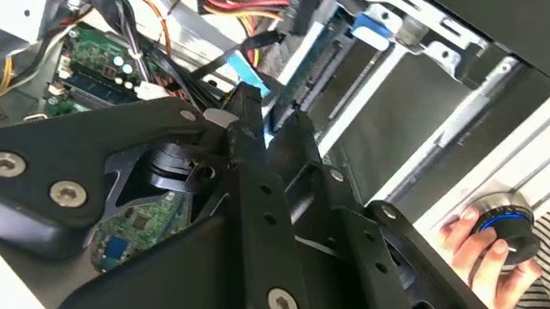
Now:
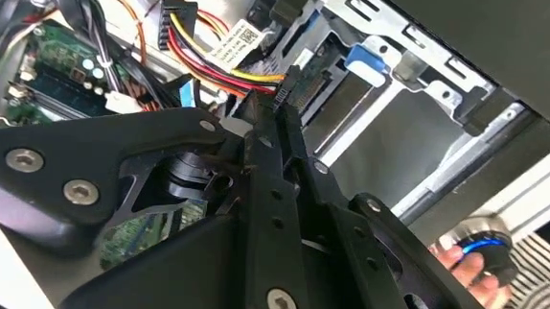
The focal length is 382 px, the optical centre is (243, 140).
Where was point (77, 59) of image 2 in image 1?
[108, 57]
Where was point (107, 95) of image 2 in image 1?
[136, 88]
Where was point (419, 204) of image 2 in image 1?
[428, 160]
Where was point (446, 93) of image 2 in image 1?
[445, 53]
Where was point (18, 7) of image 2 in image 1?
[58, 10]
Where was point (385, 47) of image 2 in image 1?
[386, 14]
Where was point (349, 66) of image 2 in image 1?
[355, 33]
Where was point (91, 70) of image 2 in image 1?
[121, 66]
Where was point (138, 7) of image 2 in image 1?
[161, 5]
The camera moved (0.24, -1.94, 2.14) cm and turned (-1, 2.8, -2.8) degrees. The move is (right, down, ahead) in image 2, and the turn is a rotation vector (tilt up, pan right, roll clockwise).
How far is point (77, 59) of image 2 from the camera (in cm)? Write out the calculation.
Same point in image 1: (108, 57)
Lens distortion: small
Without the rotation = (108, 57) rotated by (1, -2.8, 2.8) degrees = (91, 41)
Disparity in y = 41 - 59 = -18 px
Pixels from centre = 41 - 140 = -99 px
Depth = (focal length × move down - pixels from centre × move ahead) / disparity = (382 × (-1.94) - (-99) × 2.14) / (-18) = (-741.08 - (-211.86)) / (-18) = -529.22 / (-18) = 29.4 cm
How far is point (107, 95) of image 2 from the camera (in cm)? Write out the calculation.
Same point in image 1: (136, 88)
Lens distortion: small
Without the rotation = (136, 88) rotated by (1, -2.8, 2.8) degrees = (118, 75)
Disparity in y = 75 - 95 = -20 px
Pixels from centre = 75 - 140 = -65 px
Depth = (focal length × move down - pixels from centre × move ahead) / disparity = (382 × (-1.94) - (-65) × 2.14) / (-20) = (-741.08 - (-139.1)) / (-20) = -601.98 / (-20) = 30.1 cm
